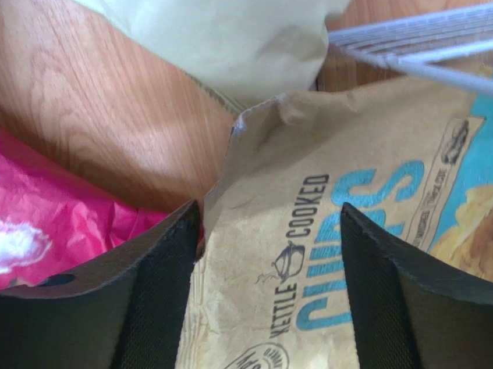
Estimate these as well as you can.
Should you shift left or right to be lined up with the pink bag at (2, 221)?
left
So how far away from us is the pink bag at (2, 221) in this picture? Round it.
16 cm
